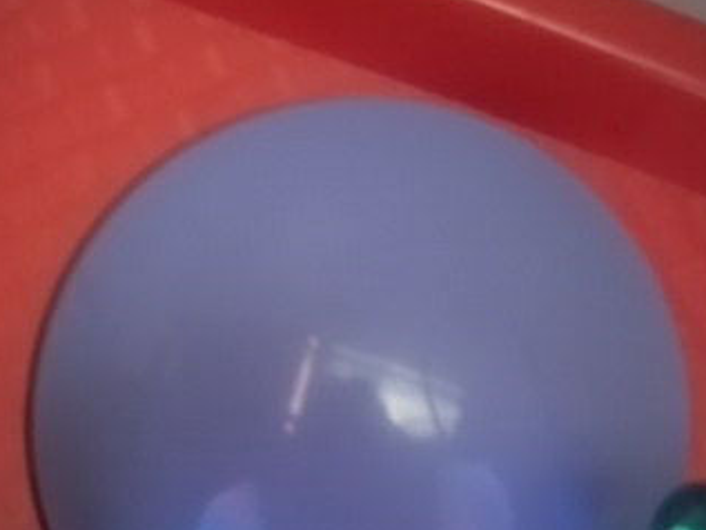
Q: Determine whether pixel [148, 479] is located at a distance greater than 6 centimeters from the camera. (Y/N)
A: Y
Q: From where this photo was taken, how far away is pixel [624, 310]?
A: roughly 8.0 centimeters
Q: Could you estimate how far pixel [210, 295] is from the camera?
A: roughly 7.7 centimeters
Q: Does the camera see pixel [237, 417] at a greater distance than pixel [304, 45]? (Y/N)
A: N
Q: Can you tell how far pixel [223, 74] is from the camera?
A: roughly 11.7 centimeters
